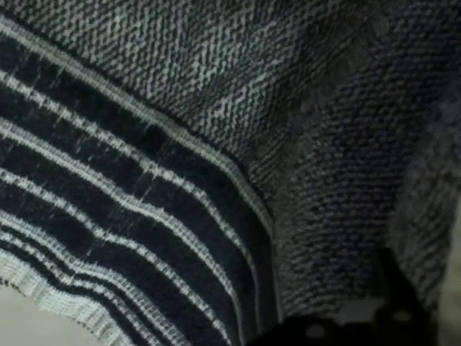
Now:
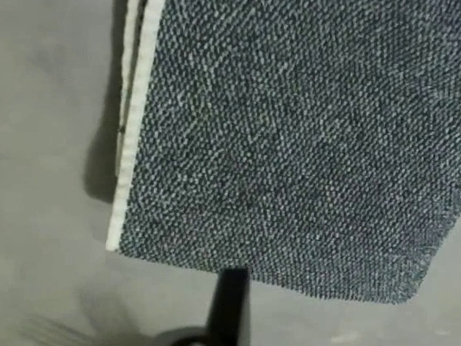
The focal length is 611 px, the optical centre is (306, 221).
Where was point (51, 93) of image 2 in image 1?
out of view
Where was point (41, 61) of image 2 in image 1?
out of view
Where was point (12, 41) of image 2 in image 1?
out of view
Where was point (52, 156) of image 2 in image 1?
out of view
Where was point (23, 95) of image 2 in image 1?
out of view
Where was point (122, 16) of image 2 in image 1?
out of view
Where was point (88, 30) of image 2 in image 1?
out of view
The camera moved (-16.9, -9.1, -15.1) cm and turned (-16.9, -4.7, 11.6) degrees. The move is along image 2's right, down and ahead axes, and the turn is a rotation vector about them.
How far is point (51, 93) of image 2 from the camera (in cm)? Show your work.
Match in image 1: out of view, so can't triangulate
Estimated depth ~ 32.7 cm
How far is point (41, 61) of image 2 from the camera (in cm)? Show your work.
Match in image 1: out of view, so can't triangulate
Estimated depth ~ 31.6 cm
